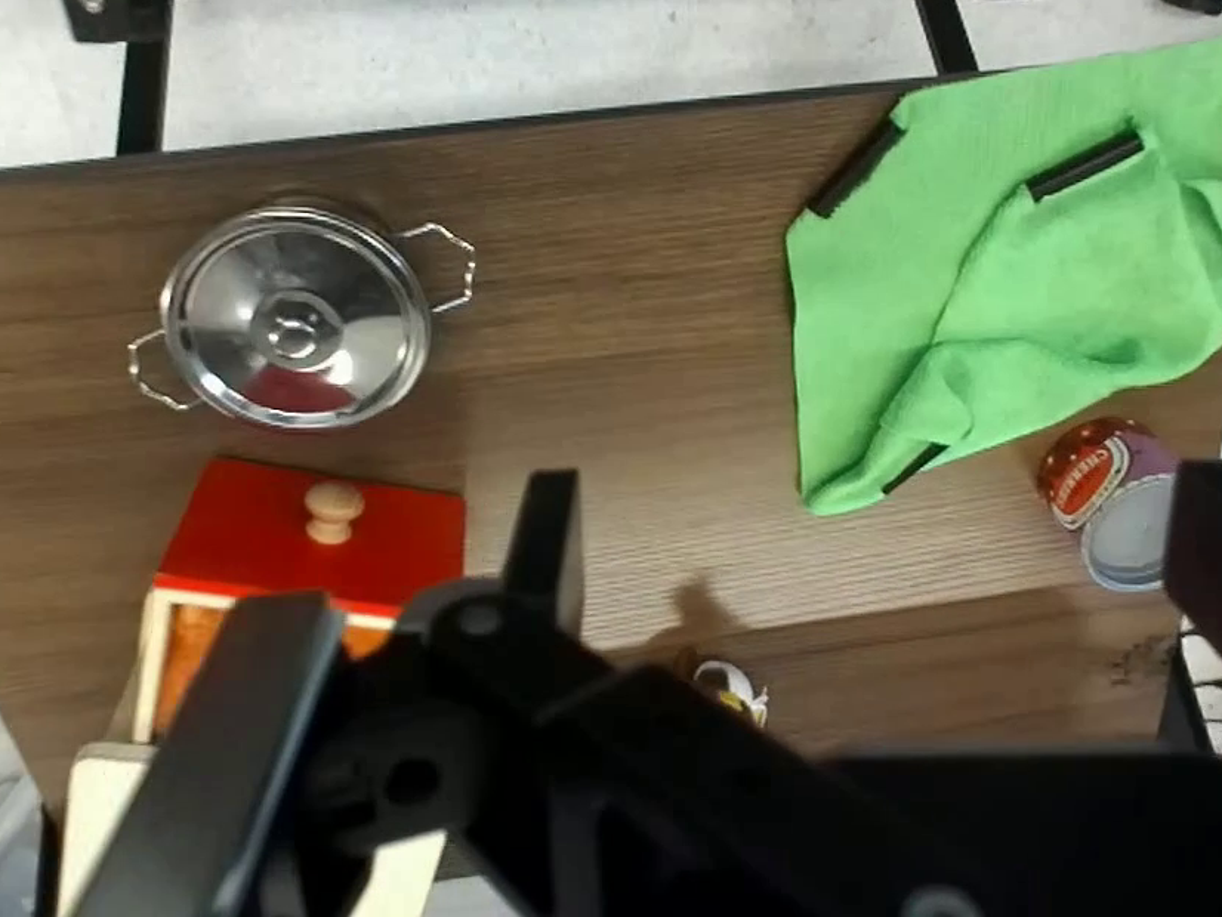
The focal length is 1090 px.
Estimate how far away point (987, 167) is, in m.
0.47
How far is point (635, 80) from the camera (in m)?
1.14
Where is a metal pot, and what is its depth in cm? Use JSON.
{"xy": [292, 330], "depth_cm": 43.9}
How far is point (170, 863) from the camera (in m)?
0.08
